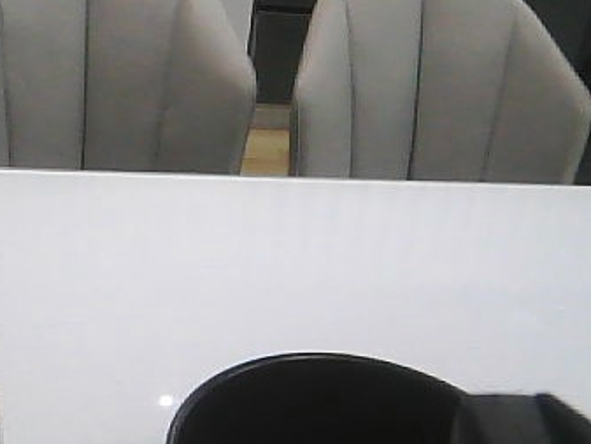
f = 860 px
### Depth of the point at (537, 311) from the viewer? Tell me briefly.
About 72.5cm from the camera.

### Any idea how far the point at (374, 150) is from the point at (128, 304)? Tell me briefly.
About 81.9cm.

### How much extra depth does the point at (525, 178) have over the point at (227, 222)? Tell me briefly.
by 59.6cm

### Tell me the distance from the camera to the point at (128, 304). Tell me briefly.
I'd say 64.2cm.

